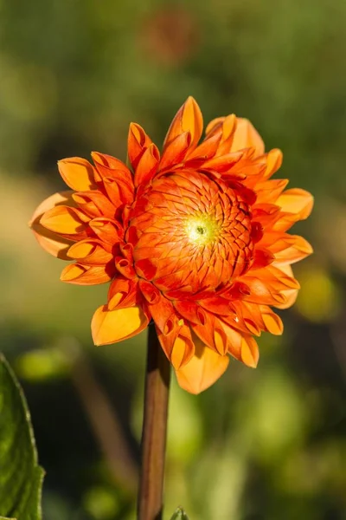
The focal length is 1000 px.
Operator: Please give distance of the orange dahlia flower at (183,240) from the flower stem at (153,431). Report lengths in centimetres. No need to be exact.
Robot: I'd say 6 cm.
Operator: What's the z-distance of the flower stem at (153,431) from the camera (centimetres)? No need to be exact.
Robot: Its depth is about 33 cm.
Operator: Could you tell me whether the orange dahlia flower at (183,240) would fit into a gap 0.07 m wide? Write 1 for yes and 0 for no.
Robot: 0
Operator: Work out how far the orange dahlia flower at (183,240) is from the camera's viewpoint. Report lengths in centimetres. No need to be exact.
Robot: Depth: 34 cm.
